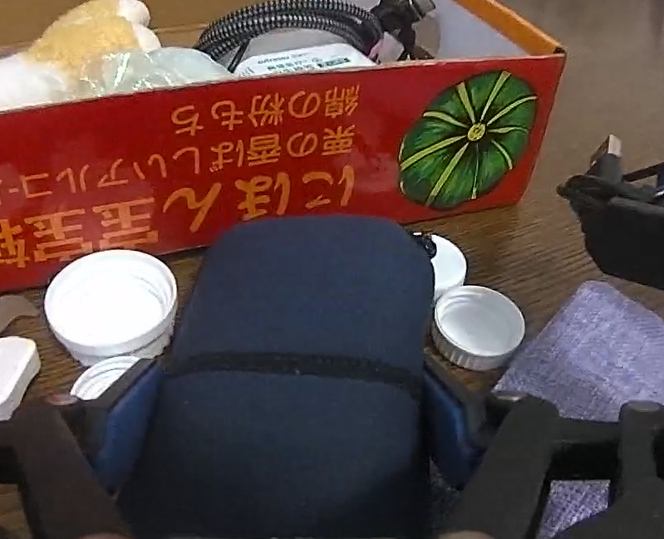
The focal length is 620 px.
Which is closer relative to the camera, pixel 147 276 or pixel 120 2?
pixel 147 276

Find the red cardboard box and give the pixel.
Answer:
(125, 193)

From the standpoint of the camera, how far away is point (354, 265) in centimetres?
16.4

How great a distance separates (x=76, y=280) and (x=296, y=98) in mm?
88

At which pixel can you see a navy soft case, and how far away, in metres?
[304,316], 0.149 metres

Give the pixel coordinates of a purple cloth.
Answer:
(624, 376)

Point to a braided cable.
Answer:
[292,18]

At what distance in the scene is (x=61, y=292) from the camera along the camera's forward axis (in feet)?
0.583

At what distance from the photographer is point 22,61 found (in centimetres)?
21.4

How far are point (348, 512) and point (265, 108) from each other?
118mm

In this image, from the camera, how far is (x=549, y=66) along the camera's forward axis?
21.1 cm

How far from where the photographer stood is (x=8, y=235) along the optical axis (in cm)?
17.7

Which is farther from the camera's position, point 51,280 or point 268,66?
point 268,66

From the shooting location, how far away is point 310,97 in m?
0.183

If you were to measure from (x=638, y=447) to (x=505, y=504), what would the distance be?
1.00 inches

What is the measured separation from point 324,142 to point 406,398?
3.77 inches

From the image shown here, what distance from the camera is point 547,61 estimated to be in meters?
0.209

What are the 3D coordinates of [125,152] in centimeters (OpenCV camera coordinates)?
(-6.0, -3.4, 17.3)

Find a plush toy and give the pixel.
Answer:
[75,51]

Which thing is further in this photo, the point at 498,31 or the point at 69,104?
the point at 498,31

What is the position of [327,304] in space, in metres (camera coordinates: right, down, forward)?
(-0.001, 0.009, 0.153)

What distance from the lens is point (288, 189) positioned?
0.675 feet
